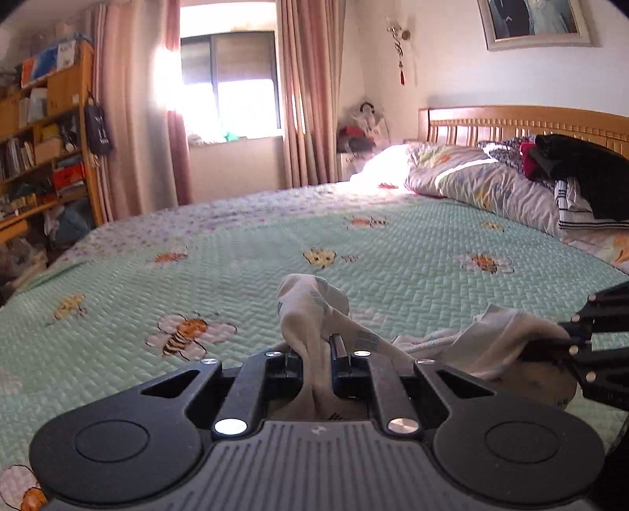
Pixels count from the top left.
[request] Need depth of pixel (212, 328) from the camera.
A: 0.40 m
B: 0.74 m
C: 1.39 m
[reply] A
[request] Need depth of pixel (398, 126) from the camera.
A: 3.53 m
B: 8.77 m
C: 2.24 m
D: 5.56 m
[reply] C
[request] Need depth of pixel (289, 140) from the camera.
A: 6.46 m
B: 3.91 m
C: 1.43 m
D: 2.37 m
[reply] D
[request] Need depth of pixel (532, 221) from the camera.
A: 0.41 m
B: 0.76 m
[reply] B
